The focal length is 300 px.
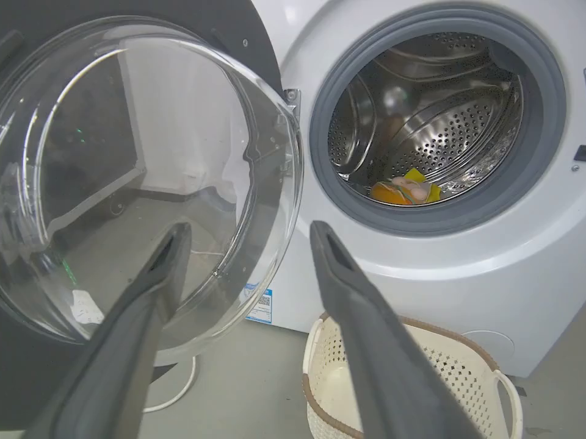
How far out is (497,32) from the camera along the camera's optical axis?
1.297 feet

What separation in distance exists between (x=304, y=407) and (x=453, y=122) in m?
0.73

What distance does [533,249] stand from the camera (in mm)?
502

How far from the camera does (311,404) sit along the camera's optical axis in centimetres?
42.6

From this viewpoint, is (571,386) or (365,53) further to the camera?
(571,386)

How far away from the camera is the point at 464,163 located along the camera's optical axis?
73.7cm

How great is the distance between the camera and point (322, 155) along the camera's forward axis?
0.51 m

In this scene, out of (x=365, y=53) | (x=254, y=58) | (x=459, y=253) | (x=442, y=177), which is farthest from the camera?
(x=442, y=177)

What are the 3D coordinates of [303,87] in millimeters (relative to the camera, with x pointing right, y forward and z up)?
(15, 465, 203)

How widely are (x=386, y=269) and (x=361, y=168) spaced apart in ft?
1.29

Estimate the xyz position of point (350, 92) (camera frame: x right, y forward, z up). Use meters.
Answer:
(0.144, 0.775, 0.318)

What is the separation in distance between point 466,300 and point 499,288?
0.06 metres

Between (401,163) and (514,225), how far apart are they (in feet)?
1.22

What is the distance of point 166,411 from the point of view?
52.9cm

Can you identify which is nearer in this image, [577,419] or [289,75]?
[289,75]

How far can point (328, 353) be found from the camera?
0.60 metres

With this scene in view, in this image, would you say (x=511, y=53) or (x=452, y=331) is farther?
(x=452, y=331)

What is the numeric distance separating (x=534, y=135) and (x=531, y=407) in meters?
0.53

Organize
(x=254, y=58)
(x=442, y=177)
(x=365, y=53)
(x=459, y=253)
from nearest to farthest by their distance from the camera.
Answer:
(x=254, y=58) < (x=365, y=53) < (x=459, y=253) < (x=442, y=177)

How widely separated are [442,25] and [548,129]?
0.20m

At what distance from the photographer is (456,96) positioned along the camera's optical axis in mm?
747

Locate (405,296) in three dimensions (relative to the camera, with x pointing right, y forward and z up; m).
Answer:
(0.213, 0.580, -0.146)

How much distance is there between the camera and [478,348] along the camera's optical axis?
534mm
